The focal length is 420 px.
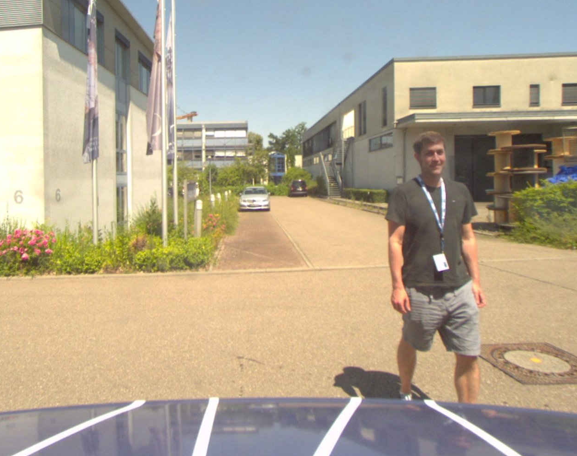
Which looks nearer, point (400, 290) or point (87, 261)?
point (400, 290)

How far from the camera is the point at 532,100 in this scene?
93.1ft

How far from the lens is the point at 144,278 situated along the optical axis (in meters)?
7.74

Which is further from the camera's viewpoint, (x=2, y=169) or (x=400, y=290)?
(x=2, y=169)

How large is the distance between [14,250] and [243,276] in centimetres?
448

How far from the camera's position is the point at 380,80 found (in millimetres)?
29996

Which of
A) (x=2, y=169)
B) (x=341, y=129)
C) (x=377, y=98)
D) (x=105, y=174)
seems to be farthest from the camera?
(x=341, y=129)

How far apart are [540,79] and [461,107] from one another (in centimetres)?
492

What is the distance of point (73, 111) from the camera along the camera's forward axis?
1242 centimetres

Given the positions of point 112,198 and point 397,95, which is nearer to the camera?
point 112,198

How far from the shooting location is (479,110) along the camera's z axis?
28.0 metres

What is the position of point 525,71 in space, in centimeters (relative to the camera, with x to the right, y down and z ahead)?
(1395, -966, 2789)

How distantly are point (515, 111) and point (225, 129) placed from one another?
4039 centimetres

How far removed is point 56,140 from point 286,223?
9300 millimetres

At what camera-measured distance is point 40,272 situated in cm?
778

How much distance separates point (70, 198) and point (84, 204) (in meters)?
1.01

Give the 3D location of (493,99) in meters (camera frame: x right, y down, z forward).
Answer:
(12.26, -8.07, 28.16)

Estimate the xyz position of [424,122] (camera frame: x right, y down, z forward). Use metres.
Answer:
(7.20, -5.96, 24.76)

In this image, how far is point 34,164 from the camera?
1063cm

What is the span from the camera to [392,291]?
109 inches

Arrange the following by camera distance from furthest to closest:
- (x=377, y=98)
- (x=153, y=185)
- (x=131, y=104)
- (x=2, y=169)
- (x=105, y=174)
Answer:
(x=377, y=98), (x=153, y=185), (x=131, y=104), (x=105, y=174), (x=2, y=169)

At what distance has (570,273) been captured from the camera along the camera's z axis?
840cm

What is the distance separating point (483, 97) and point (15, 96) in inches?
1048
